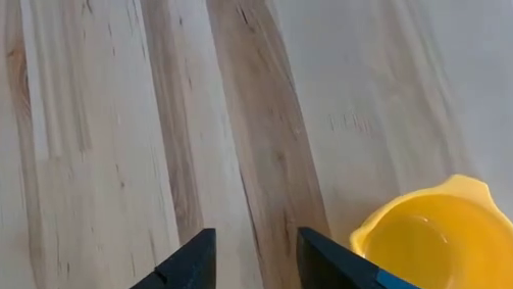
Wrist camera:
The yellow cup at (x=443, y=250) lies to the gripper's right.
The gripper, to aim squarely at the yellow cup at (x=443, y=250), must move in the image down.
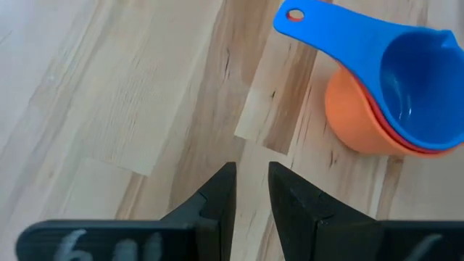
The blue cup at (x=406, y=86) lies to the gripper's right.
The gripper, to aim squarely at the blue cup at (x=406, y=86), must move in the image up.
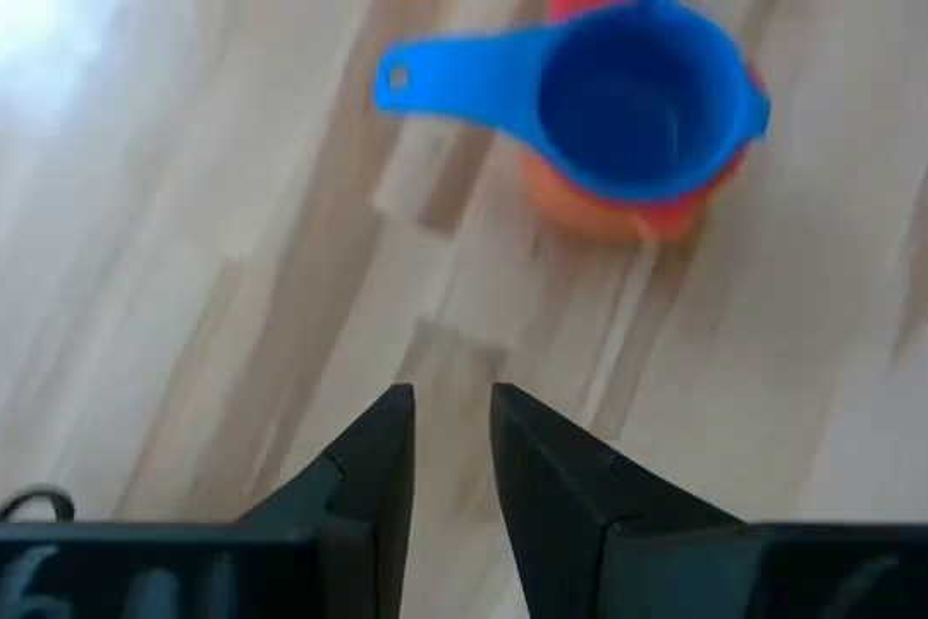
The blue measuring cup at (x=636, y=104) lies to the gripper's right.
The gripper, to aim squarely at the blue measuring cup at (x=636, y=104), must move in the image up.
